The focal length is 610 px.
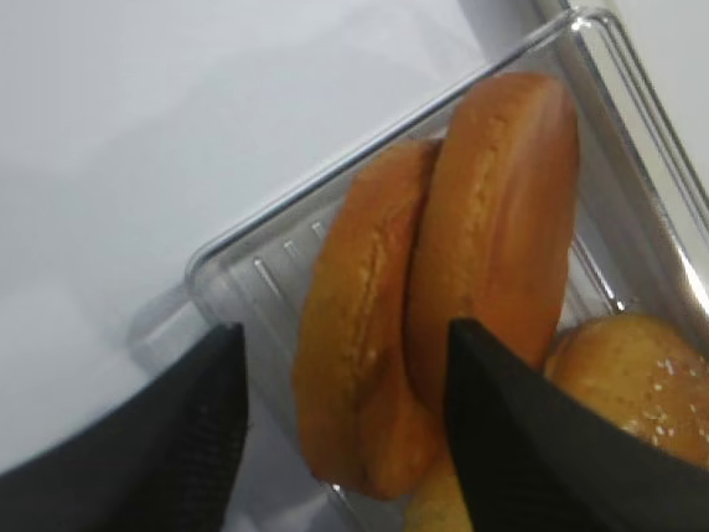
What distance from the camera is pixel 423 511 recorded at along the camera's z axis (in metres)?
0.170

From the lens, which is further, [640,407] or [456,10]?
[456,10]

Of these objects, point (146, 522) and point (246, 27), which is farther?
point (246, 27)

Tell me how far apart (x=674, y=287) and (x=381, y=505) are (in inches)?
4.97

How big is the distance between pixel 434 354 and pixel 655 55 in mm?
153

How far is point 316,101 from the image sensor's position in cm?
20.0

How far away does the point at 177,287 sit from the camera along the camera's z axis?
0.199 m

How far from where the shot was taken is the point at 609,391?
17.7 cm

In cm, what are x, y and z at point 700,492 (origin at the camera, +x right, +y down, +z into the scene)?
(3.5, 2.3, 6.3)

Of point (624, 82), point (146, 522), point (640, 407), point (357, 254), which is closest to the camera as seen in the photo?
point (146, 522)

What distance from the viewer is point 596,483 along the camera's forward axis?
0.065 meters

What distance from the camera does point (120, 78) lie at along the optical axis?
0.187 metres

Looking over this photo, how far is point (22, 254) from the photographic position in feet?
0.618

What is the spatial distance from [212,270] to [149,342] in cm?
3.1

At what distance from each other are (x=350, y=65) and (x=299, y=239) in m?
0.061

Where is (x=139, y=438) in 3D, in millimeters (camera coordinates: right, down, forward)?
(-27, 21, 76)

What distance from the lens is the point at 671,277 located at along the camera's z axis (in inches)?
8.15

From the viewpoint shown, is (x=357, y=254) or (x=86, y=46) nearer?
(x=357, y=254)

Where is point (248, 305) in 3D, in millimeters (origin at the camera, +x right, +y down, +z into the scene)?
(-36, 13, 203)

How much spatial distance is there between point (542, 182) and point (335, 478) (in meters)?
0.089

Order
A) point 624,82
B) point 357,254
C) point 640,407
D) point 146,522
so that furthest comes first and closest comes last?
1. point 624,82
2. point 640,407
3. point 357,254
4. point 146,522

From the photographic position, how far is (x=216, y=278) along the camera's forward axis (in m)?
0.200

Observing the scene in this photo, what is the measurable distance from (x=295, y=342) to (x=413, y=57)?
0.105 m
